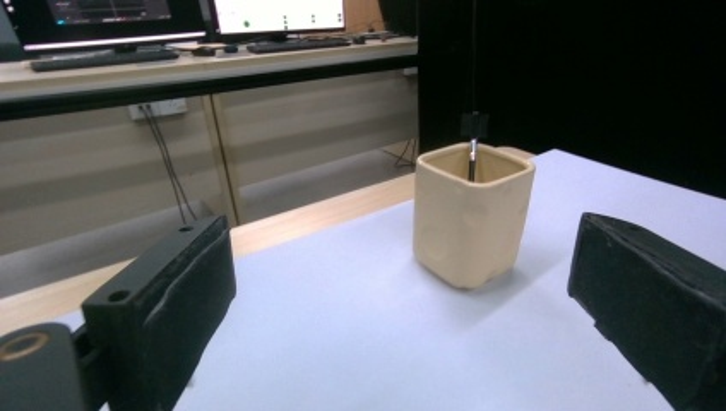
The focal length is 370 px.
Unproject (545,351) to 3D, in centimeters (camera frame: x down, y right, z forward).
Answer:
(10.9, 13.6, 27.7)

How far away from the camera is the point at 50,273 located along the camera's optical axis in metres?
1.244

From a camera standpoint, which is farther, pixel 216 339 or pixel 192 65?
pixel 192 65

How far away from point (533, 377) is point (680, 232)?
294mm

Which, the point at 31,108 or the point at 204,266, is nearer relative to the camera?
the point at 204,266

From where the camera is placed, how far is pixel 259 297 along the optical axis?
33.5 centimetres

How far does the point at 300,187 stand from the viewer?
1919 millimetres

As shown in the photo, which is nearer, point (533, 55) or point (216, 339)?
point (216, 339)

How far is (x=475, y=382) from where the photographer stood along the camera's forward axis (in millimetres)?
256

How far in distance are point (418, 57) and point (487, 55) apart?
244 mm

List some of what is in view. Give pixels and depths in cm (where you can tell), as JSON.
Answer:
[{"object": "cup", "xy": [471, 223], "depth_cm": 29.5}, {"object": "small brush", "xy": [471, 142]}]

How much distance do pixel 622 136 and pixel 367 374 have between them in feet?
3.231

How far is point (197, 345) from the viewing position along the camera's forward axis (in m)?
0.076

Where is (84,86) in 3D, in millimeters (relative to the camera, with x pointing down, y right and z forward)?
(-274, -639, 845)

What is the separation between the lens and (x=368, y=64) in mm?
1212

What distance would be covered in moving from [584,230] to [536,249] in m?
0.328

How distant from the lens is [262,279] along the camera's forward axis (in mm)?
356

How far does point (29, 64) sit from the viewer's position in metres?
1.199
